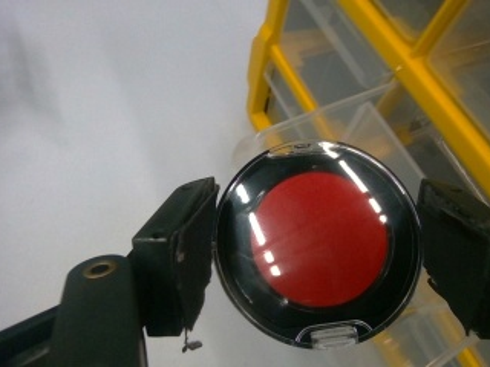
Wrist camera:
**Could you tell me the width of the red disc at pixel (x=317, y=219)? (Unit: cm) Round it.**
That'd be about 3 cm.

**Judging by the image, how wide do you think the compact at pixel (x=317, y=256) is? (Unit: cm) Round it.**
It's about 5 cm across.

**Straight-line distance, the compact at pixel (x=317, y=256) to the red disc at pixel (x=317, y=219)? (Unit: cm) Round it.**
Somewhere around 1 cm.

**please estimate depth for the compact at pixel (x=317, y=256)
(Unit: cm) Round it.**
I'd estimate 8 cm.

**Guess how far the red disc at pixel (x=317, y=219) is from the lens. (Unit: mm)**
That's 85 mm.

